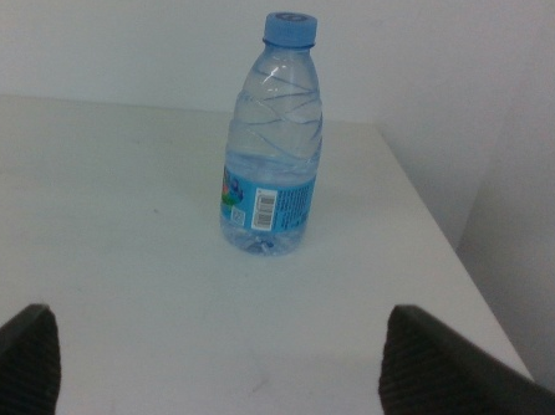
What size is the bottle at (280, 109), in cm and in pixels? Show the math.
True span ≈ 16.7 cm
Edge pixels: (255, 252), (297, 14)
Span in pixels = sqrt((297 - 255)^2 + (252 - 14)^2) = 242 px
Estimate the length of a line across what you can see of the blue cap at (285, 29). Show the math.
True span ≈ 3.1 cm
Edge pixels: (266, 27), (315, 33)
Span in pixels = sqrt((315 - 266)^2 + (33 - 27)^2) = 49 px
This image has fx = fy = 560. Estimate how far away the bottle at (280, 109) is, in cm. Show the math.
Distance = focal length * true span / span in pixels = 560 * 16.7 / 242 = 38.6 cm
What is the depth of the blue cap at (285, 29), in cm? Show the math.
Distance = focal length * true span / span in pixels = 560 * 3.1 / 49 = 35.4 cm
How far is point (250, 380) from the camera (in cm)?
31.6
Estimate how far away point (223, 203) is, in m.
0.415
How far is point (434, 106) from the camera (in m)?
0.641
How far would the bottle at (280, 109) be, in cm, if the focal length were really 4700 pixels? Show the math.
Distance = focal length * true span / span in pixels = 4700 * 16.7 / 242 = 324.3 cm
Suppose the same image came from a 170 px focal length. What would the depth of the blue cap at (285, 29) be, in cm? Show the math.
Distance = focal length * true span / span in pixels = 170 * 3.1 / 49 = 10.8 cm
